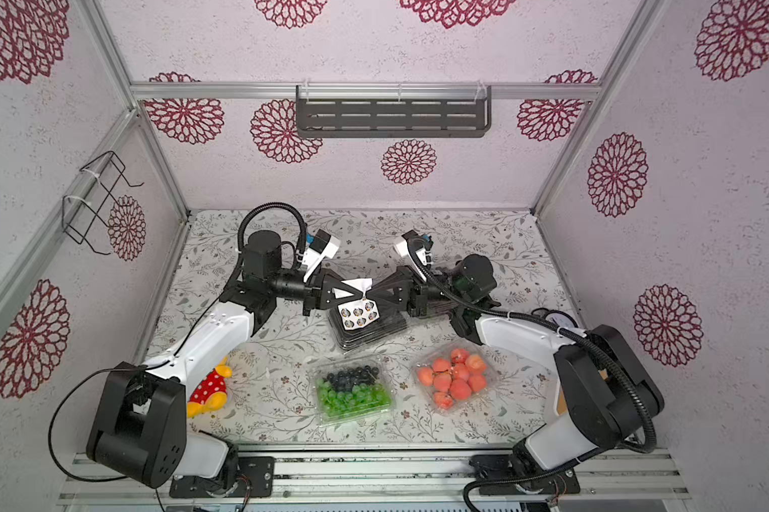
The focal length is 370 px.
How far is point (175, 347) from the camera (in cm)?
49.9
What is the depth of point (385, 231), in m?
1.188
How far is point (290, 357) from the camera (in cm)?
92.3
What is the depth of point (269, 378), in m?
0.885
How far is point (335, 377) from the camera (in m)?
0.851
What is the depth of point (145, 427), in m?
0.423
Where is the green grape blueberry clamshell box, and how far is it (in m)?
(349, 391), 0.824 m
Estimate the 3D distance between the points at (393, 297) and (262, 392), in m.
0.401
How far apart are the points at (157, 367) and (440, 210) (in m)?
0.997
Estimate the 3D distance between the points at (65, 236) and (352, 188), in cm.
78.2
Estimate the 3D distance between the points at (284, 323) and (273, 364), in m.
0.110
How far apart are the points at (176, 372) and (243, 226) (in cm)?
24.2
